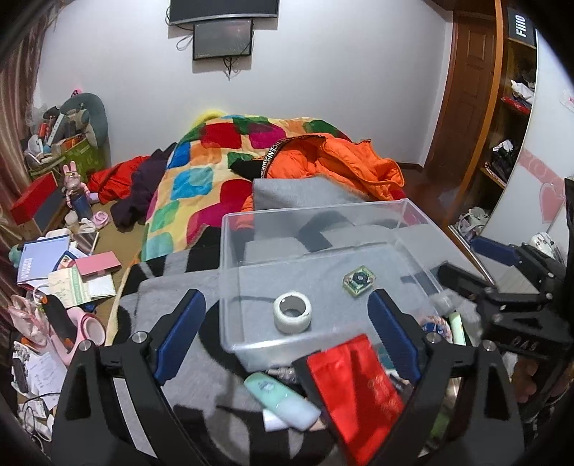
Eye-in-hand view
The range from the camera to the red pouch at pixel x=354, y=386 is 12.5 cm.
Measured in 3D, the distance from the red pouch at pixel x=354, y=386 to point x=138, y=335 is 14.3 cm.
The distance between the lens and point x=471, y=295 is 12.5 cm.
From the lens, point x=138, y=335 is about 6.5 cm away.
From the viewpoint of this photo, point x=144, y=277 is 25.2 cm away.
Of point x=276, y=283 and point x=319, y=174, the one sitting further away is point x=319, y=174.
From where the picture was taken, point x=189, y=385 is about 15.3 cm away.
